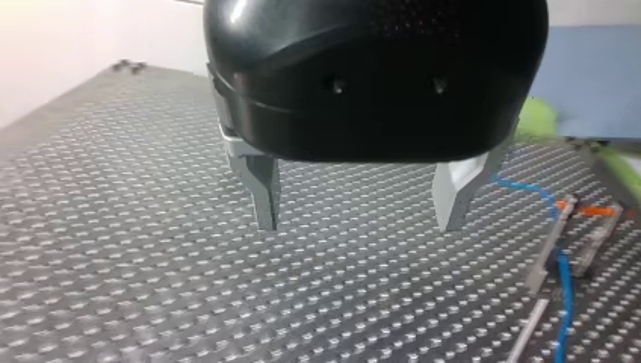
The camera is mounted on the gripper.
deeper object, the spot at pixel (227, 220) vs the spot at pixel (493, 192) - the spot at pixel (493, 192)
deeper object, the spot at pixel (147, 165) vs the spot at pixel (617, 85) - the spot at pixel (617, 85)
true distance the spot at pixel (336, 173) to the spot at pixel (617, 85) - 28 inches
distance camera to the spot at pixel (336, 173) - 22 inches
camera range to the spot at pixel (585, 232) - 21 inches
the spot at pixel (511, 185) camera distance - 23 inches
